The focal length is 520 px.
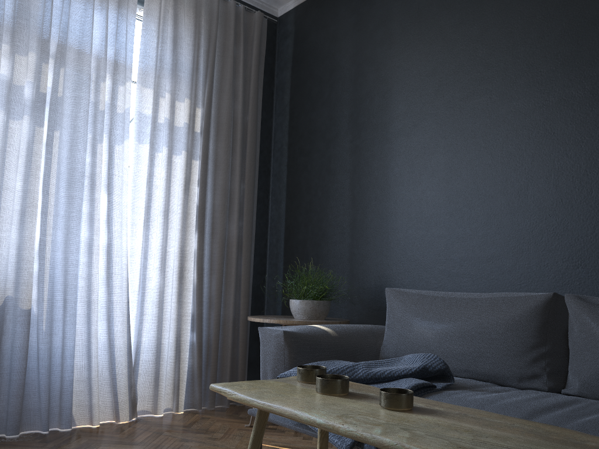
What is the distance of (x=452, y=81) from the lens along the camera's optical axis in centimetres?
283

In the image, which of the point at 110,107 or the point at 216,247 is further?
the point at 216,247

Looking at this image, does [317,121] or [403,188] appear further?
[317,121]

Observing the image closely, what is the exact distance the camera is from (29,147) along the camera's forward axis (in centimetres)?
272

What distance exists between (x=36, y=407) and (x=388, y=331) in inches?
72.4

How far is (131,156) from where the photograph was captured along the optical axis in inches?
123

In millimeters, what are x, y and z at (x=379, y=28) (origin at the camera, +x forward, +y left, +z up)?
(3297, -508, 1300)

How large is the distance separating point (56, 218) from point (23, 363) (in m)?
0.76

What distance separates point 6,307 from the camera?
262 centimetres

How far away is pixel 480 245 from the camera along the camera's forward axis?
8.55ft

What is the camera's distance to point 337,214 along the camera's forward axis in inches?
134

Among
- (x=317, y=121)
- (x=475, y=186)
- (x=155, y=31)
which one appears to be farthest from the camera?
(x=317, y=121)

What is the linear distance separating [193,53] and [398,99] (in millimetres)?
1389

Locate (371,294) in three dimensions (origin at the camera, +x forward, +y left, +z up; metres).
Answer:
(3.12, -0.43, -0.37)

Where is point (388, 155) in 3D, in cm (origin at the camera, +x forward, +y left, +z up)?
(313, -54, 46)

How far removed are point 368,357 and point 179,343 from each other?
1262 millimetres

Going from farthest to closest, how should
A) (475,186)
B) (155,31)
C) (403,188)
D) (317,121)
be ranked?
(317,121) > (155,31) > (403,188) > (475,186)

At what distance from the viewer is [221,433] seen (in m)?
2.75

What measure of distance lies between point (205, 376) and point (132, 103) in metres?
1.90

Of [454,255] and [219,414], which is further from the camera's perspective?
[219,414]

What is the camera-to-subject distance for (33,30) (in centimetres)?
280

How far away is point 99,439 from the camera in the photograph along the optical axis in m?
2.56

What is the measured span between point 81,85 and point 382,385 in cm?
228
